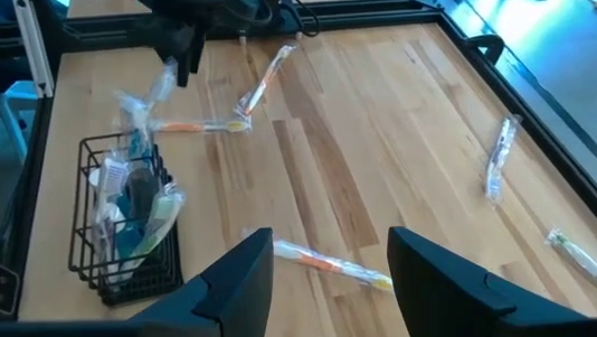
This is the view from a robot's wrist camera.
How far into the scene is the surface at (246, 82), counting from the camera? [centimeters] ~60.7 centimeters
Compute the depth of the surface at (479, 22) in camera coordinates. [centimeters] ~242.1 centimeters
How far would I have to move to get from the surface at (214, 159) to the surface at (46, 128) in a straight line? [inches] ~9.8 inches
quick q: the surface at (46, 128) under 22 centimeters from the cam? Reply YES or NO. NO
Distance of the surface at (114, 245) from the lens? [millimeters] ~325 millimeters
